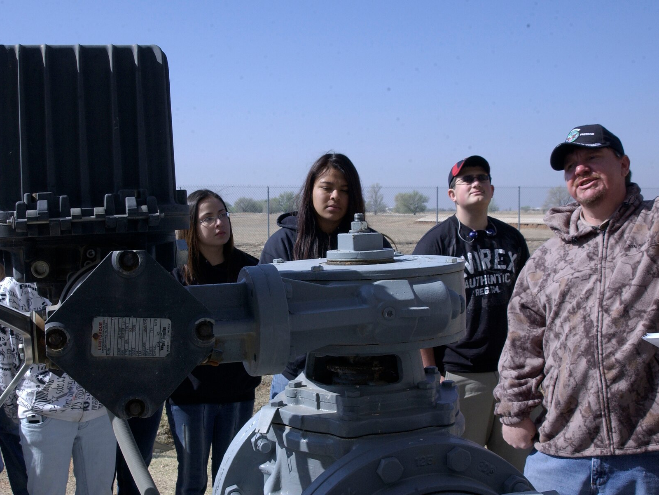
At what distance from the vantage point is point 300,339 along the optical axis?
3.71 feet

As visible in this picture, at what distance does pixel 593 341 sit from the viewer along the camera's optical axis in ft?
7.10

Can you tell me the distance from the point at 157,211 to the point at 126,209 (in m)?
0.06

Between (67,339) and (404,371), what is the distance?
0.71 m

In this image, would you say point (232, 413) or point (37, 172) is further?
point (232, 413)

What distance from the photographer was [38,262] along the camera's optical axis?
1153 millimetres

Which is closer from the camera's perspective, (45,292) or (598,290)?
(45,292)

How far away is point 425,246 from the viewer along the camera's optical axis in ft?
11.0

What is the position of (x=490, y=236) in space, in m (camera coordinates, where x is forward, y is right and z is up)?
(3.42, 0.91, 0.06)

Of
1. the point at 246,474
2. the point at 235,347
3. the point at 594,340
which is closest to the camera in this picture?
the point at 235,347

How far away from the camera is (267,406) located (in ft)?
4.50

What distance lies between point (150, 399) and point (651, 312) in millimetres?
1762

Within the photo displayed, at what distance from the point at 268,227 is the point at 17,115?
13.9 metres

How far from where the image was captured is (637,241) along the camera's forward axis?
215cm

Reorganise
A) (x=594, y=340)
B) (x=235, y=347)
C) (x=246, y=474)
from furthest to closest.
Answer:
(x=594, y=340) → (x=246, y=474) → (x=235, y=347)

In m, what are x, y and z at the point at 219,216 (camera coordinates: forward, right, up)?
(3.21, -0.60, 0.17)

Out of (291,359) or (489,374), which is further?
(489,374)

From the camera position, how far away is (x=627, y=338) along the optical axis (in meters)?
2.11

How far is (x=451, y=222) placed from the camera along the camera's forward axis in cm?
345

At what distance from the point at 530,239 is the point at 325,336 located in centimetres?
2069

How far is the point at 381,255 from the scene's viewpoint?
1292 mm

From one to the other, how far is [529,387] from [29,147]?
1.97 metres

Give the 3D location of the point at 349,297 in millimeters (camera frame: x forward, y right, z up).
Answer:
(1173, 38, -98)
